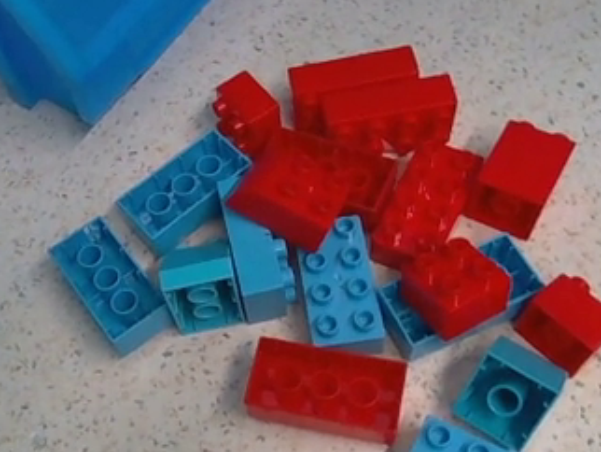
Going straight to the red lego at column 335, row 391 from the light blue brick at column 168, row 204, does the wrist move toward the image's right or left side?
Right
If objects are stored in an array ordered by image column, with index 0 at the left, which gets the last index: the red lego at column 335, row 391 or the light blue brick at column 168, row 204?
The red lego
